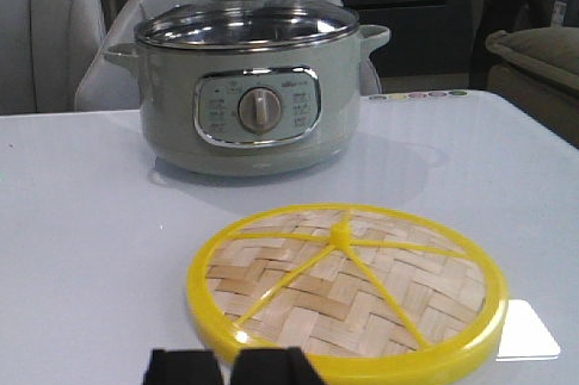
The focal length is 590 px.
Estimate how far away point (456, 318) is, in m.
0.362
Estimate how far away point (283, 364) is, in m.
0.110
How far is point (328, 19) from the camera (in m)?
0.617
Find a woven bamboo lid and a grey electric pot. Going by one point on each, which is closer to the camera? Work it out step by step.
Woven bamboo lid: at (393, 302), depth ≈ 36.8 cm
Grey electric pot: at (246, 74), depth ≈ 53.9 cm
Comparison: 36.8 < 53.9
Closer: woven bamboo lid
